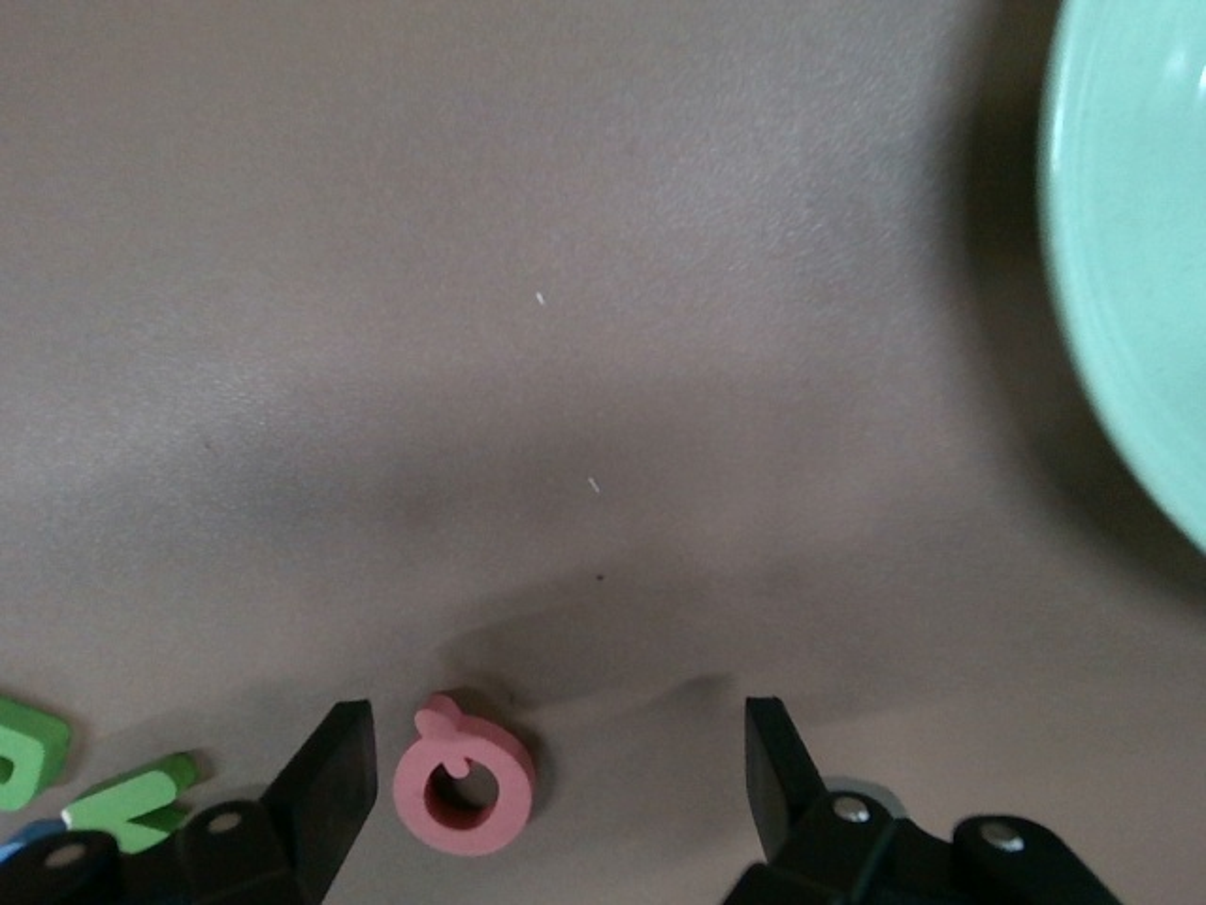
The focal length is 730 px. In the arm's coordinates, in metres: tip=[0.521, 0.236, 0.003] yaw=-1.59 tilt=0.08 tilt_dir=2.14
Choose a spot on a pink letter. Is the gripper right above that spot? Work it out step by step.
Pink letter: at (464, 790)
Where the gripper would land: (563, 703)
Error right in the picture: about -0.026 m
Error up in the picture: about -0.023 m
Picture right, in the arm's axes = (cos(yaw), sin(yaw)) = (cos(-1.59), sin(-1.59)) = (-0.019, -1.000)
Picture up, in the arm's axes = (-sin(yaw), cos(yaw)) = (1.000, -0.019)
Move = error right * picture right + error up * picture up = -0.026 * (-0.019, -1.000) + (-0.023) * (1.000, -0.019) = (-0.023, 0.026) m
Target = tip + move = (0.521, 0.236) + (-0.023, 0.026) = (0.498, 0.262) m
Length of the move = sqrt((-0.023)^2 + 0.026^2) = 0.035 m
Lined up (within 0.02 m)? 0.035 >= 0.02, so no
